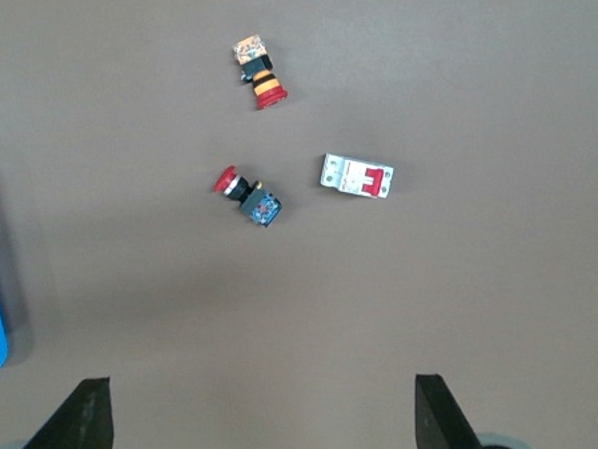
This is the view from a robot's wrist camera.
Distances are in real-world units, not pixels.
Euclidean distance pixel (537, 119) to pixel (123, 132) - 50.3 cm.
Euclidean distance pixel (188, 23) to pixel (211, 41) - 3.3 cm.
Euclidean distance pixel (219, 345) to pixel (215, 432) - 12.3 cm.
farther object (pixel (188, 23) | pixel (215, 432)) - Pixel (215, 432).
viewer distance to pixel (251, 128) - 61.2 cm.
